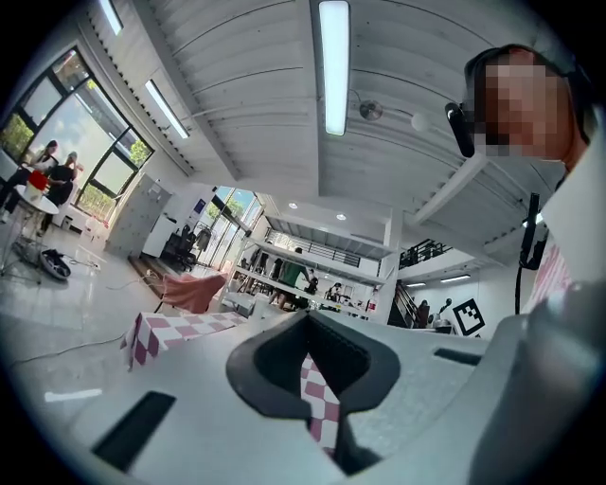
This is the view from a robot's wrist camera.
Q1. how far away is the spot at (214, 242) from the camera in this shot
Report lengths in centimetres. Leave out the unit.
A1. 549.5

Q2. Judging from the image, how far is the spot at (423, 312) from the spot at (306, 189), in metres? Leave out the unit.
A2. 4.848

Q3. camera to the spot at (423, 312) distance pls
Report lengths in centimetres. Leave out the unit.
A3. 334.7

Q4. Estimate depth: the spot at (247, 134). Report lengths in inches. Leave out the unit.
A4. 76.3

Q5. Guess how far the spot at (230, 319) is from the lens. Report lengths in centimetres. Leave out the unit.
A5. 69.5

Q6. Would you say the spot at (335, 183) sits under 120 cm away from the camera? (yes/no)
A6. no

